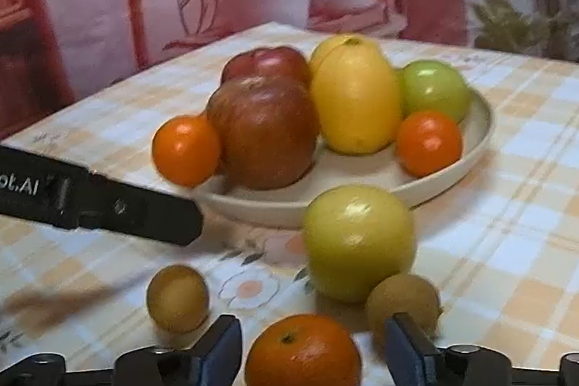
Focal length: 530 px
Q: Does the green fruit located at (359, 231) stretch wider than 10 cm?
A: no
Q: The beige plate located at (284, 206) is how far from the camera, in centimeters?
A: 23.2
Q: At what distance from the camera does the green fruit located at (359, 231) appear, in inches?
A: 7.7
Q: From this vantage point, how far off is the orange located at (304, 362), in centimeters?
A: 13.4
